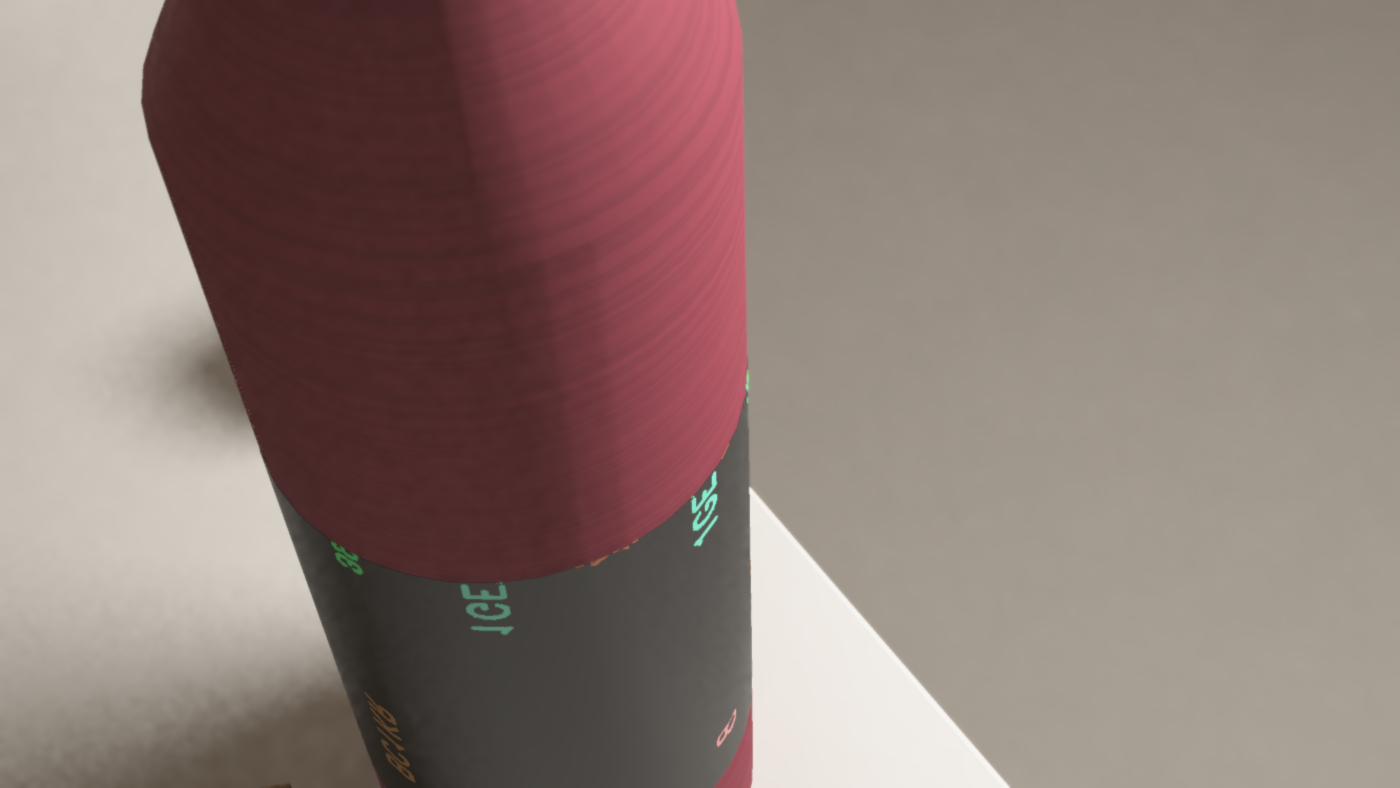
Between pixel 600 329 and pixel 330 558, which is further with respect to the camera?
pixel 330 558

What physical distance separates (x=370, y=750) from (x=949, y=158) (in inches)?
45.25

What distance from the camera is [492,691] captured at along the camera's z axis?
14.09 inches

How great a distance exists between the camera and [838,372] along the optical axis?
1392 mm

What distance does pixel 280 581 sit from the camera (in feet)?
1.676

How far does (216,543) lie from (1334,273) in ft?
3.582

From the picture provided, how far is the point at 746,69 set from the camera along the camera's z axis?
157.4 centimetres

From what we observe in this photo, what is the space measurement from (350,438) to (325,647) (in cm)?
21.1

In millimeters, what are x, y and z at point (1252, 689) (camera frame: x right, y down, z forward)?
(343, 184, 1235)

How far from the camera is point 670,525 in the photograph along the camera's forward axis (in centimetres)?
33.6

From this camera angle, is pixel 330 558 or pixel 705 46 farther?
pixel 330 558

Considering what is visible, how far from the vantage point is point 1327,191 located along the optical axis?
148.0 cm

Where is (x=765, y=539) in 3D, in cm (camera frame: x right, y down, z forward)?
(1.7, 3.8, 51.4)

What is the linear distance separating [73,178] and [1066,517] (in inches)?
33.42

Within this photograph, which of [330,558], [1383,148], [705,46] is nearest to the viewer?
[705,46]

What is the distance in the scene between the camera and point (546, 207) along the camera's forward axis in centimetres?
26.5

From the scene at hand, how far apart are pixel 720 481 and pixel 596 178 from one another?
0.302ft

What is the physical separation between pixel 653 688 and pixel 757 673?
121mm

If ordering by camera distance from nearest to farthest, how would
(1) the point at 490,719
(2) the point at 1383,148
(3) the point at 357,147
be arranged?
(3) the point at 357,147, (1) the point at 490,719, (2) the point at 1383,148

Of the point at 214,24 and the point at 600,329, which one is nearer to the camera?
the point at 214,24

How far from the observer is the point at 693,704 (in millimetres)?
392

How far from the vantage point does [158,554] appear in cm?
51.7

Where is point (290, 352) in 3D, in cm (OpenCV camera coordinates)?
(-5.9, -0.6, 28.8)
